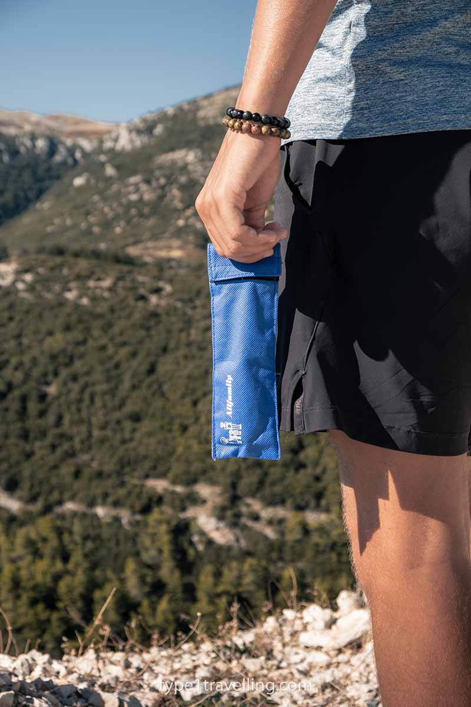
1. Estimate how far from the lens the brown beaded bracelet seen at (255, 128) is.
35.4 in
2. Distance, the blue travel case seen at (244, 356) to the black beaded bracelet seen at (258, 117)?
9.1 in
3. Range to the black beaded bracelet seen at (258, 117)?
35.5 in
4. From where this photo was taken, how far away is the spot at (381, 145)?
36.5 in
5. Please report the distance between the lens and the blue travel case seen at (244, 356).
38.2 in
6. How far apart, point to point, are the spot at (389, 486) and the brown beaded bracelet seen at (255, 128)?
14.4 in
7. How far from the camera would you say the spot at (468, 25) is?
36.8 in
